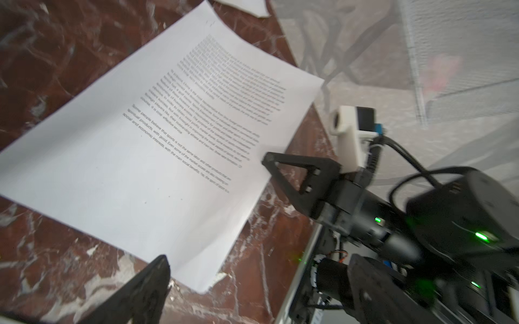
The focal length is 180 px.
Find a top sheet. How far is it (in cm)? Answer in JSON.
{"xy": [139, 165], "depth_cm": 19.7}
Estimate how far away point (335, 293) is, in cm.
33.5
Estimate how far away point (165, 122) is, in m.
0.22
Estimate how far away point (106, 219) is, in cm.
17.7
